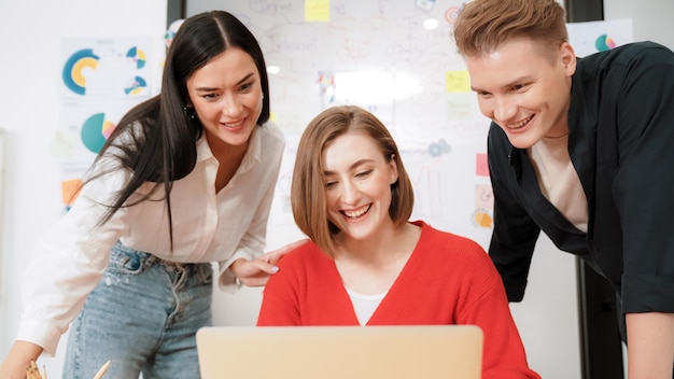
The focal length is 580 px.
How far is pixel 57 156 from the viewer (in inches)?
84.4

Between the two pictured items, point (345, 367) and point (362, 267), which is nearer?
point (345, 367)

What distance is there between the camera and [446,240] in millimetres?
1203

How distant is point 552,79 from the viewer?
98cm

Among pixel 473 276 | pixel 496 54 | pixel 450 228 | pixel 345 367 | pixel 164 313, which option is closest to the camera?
pixel 345 367

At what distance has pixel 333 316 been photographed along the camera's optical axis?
1.16 metres

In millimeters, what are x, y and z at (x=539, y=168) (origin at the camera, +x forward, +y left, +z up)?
(1179, -416, 43)

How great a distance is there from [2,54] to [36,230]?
71 centimetres

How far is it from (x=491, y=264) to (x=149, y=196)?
71 centimetres

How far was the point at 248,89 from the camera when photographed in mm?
1262

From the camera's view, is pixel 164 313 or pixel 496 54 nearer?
pixel 496 54

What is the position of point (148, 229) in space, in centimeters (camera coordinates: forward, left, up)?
(128, 42, -9)

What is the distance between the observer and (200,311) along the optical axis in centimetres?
146

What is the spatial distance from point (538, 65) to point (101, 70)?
1705mm

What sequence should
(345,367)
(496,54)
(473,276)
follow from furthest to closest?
(473,276) → (496,54) → (345,367)

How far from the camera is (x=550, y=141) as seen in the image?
1.14 m

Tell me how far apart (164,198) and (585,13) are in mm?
1521

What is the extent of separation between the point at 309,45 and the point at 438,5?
18.6 inches

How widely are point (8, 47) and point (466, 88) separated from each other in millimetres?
1747

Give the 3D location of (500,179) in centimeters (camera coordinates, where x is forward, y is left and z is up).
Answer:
(129, -36, 2)

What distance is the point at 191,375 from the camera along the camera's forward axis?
142cm

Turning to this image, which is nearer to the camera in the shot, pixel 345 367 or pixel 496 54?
pixel 345 367

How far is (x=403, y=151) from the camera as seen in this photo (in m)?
1.96
